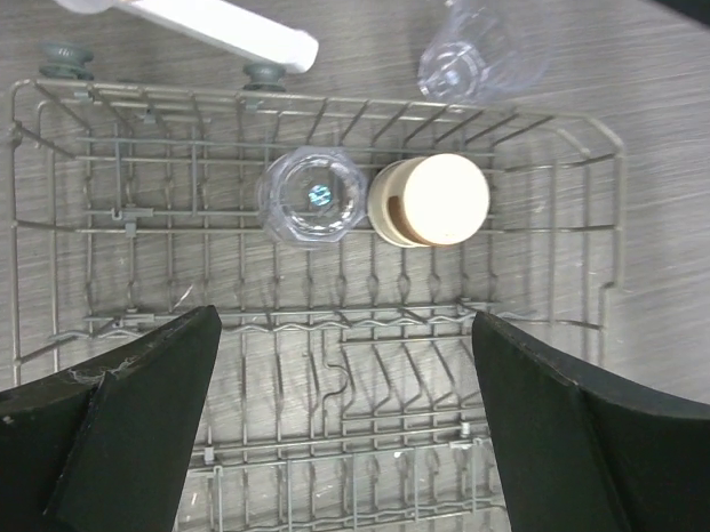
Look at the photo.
<question>ok so pixel x=571, y=125 and pixel x=463, y=193, which one is further away from the camera in this shot
Options: pixel x=463, y=193 | pixel x=571, y=125</question>
<answer>pixel x=571, y=125</answer>
<question>Report the depth value at pixel x=221, y=79.
Options: 1343 mm | 369 mm | 704 mm</question>
<answer>369 mm</answer>
<question>What distance is there between pixel x=376, y=421 and pixel x=593, y=107?
Options: 675 mm | 376 mm</question>
<answer>376 mm</answer>
<question>Pixel x=465, y=65 is how far from the camera?
Options: 753 mm | 1365 mm | 415 mm | 229 mm</question>
<answer>415 mm</answer>
